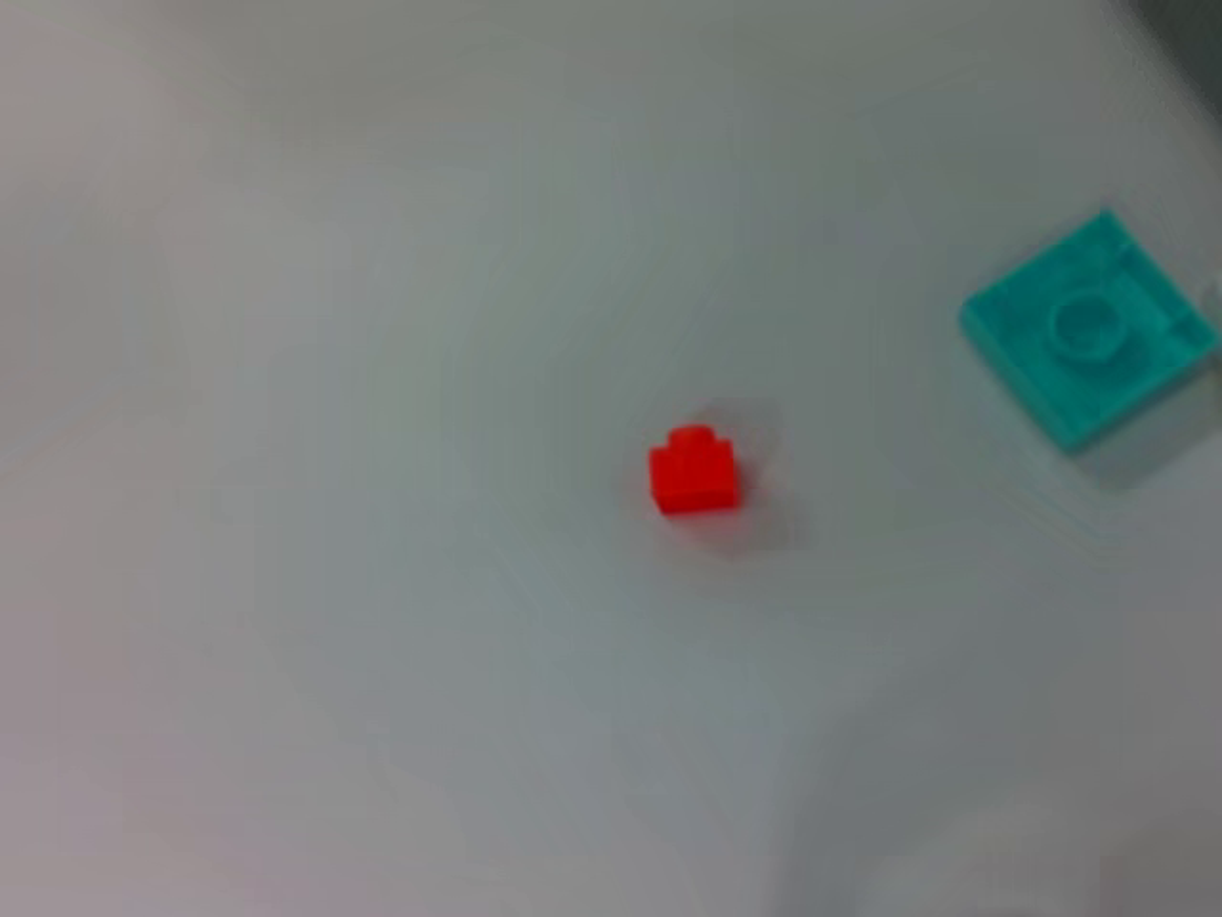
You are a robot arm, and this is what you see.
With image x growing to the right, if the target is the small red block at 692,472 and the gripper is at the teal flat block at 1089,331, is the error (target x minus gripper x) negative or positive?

negative

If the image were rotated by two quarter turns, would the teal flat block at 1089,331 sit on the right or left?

left

